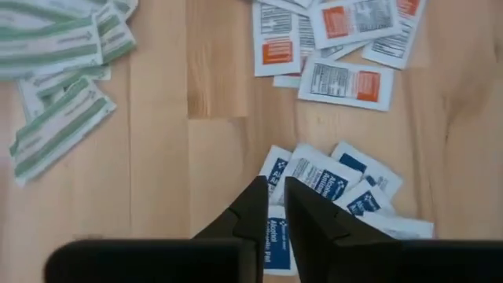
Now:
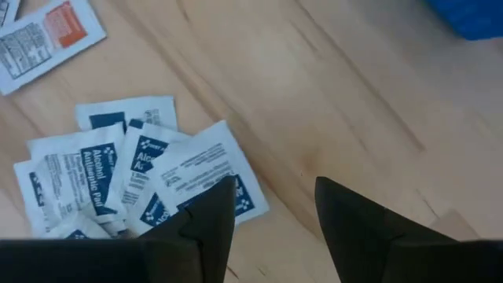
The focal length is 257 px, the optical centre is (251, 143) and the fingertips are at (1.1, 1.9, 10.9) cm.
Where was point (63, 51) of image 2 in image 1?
[354, 100]
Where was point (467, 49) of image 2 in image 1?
out of view
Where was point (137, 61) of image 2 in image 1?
[395, 141]
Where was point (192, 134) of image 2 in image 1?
[397, 213]
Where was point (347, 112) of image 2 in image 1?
out of view
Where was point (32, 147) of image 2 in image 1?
[299, 146]
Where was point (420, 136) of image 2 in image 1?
out of view
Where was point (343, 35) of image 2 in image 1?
out of view
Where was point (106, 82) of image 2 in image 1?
[366, 138]
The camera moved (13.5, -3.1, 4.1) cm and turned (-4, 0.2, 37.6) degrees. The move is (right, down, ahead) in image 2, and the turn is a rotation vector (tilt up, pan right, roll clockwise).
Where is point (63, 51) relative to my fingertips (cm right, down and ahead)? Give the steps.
In image 1: (354, 100)
Lens distortion: small
Without the rotation = (354, 100) rotated by (4, -0.2, -37.6) degrees = (301, 27)
Parallax in x = 301 − 63 = 238 px
Pixels from centre = 301 − 251 = 50 px
Depth = (focal length × move right − pixels from centre × move ahead) ÷ parallax = (257 × 13.5 − 50 × 4.1) ÷ 238 = (3469.5 − 205) ÷ 238 = 3264.5 ÷ 238 = 13.7 cm
Right of the camera ≈ -10.2 cm
Down from the camera ≈ -5.0 cm
Offset = (right, down, depth) − fingertips = (-10.2, -5.0, 13.7) − (1.1, 1.9, 10.9) = (-11.3, -6.9, 2.8) cm
Between the fingers? no
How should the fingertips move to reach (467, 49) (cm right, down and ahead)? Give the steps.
In image 1: out of view, so can't triangulate
Depth ≈ 12.3 cm
Right of the camera ≈ 10.5 cm
Down from the camera ≈ -4.6 cm
Offset = (right, down, depth) − fingertips = (10.5, -4.6, 12.3) − (1.1, 1.9, 10.9) = (9.4, -6.5, 1.4) cm
Between the fingers? no
